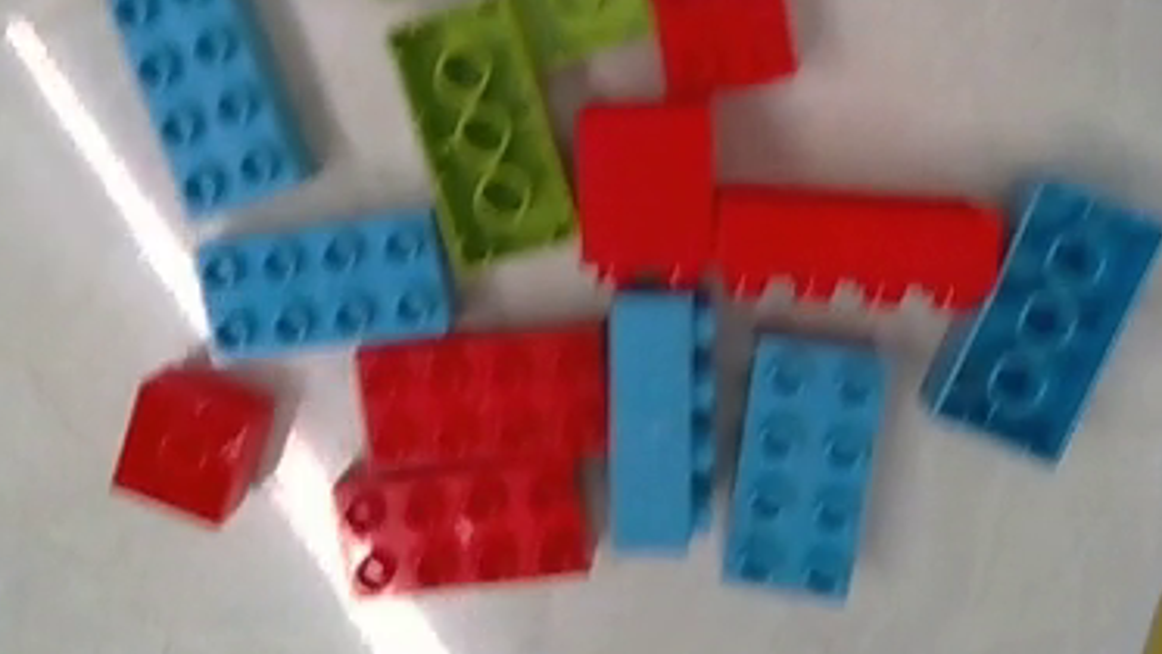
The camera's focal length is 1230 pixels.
### If this photo were flipped horizontally, left to right, would the blue brick near column 1017, row 369 be on the right or left side of the blue lego near column 817, row 387?
left

### Suppose the robot wants the blue brick near column 1017, row 369 dead centre in its view. Should it rotate the camera left or right?
right

### If the blue lego near column 817, row 387 were knocked straight sideways toward the farther of the photo's left and right edges, which edge would it head for, right or left?
left

